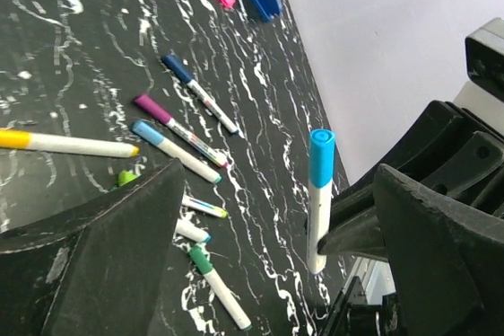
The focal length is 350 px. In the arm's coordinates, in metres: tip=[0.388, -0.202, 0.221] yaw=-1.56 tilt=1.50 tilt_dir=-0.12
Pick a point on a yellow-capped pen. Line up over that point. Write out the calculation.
Yellow-capped pen: pixel (14, 139)
Spot straight below the gripper: (23, 233)
Error right in the picture: about -0.031 m
Error up in the picture: about 0.057 m
Picture right, in the arm's axes = (cos(yaw), sin(yaw)) = (cos(-1.56), sin(-1.56)) = (0.011, -1.000)
Picture up, in the arm's axes = (-sin(yaw), cos(yaw)) = (1.000, 0.011)
Move = error right * picture right + error up * picture up = -0.031 * (0.011, -1.000) + 0.057 * (1.000, 0.011) = (0.057, 0.032) m
Goal = tip + move = (0.388, -0.202) + (0.057, 0.032) = (0.445, -0.170) m
Distance to move = sqrt(0.057^2 + 0.032^2) = 0.065 m
Lined up to begin with (within 0.02 m)? 0.065 >= 0.02, so no
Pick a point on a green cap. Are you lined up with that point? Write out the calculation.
Green cap: pixel (204, 265)
Spot straight below the gripper: (23, 233)
Error right in the picture: about 0.172 m
Error up in the picture: about 0.006 m (as if seen from straight overhead; perspective puts the point's pixel below the landing spot)
Picture right, in the arm's axes = (cos(yaw), sin(yaw)) = (cos(-1.56), sin(-1.56)) = (0.011, -1.000)
Picture up, in the arm's axes = (-sin(yaw), cos(yaw)) = (1.000, 0.011)
Move = error right * picture right + error up * picture up = 0.172 * (0.011, -1.000) + 0.006 * (1.000, 0.011) = (0.008, -0.172) m
Goal = tip + move = (0.388, -0.202) + (0.008, -0.172) = (0.396, -0.374) m
Distance to move = sqrt(0.008^2 + (-0.172)^2) = 0.172 m
Lined up (within 0.02 m)? 0.172 >= 0.02, so no
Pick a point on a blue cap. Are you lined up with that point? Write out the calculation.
Blue cap: pixel (321, 151)
Spot straight below the gripper: (23, 233)
Error right in the picture: about 0.022 m
Error up in the picture: about 0.017 m
Picture right, in the arm's axes = (cos(yaw), sin(yaw)) = (cos(-1.56), sin(-1.56)) = (0.011, -1.000)
Picture up, in the arm's axes = (-sin(yaw), cos(yaw)) = (1.000, 0.011)
Move = error right * picture right + error up * picture up = 0.022 * (0.011, -1.000) + 0.017 * (1.000, 0.011) = (0.017, -0.022) m
Goal = tip + move = (0.388, -0.202) + (0.017, -0.022) = (0.405, -0.224) m
Distance to move = sqrt(0.017^2 + (-0.022)^2) = 0.028 m
Lined up (within 0.02 m)? 0.028 >= 0.02, so no
